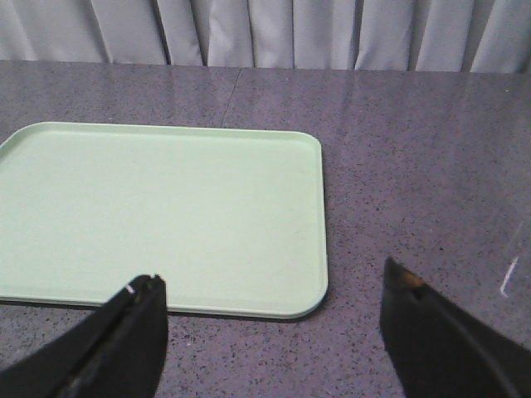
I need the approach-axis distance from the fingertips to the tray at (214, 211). 0.273 m
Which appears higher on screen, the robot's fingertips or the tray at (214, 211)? The tray at (214, 211)
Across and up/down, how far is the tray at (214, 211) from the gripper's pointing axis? Left 0.053 m / down 0.091 m
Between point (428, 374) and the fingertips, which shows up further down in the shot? Point (428, 374)
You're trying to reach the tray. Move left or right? Left
